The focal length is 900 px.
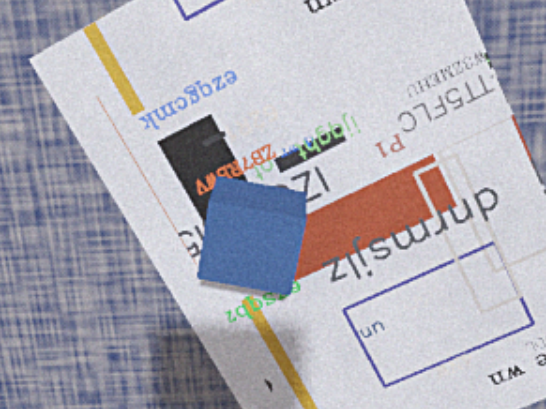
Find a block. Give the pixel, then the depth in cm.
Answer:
[252, 235], 25.6 cm

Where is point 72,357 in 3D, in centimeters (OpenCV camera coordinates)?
(-7.2, 5.4, 31.7)

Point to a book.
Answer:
[383,162]

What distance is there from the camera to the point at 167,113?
270 mm

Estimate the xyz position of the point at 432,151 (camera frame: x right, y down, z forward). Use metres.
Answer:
(0.047, -0.016, 0.271)

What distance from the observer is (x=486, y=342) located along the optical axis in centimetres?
29.1

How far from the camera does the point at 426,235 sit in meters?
0.280

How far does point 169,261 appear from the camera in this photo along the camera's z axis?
28.6 cm

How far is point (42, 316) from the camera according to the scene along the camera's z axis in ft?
1.023

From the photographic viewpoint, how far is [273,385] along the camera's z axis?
29.9 cm

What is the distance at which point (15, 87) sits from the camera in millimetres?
286

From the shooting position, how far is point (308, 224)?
28.0 cm
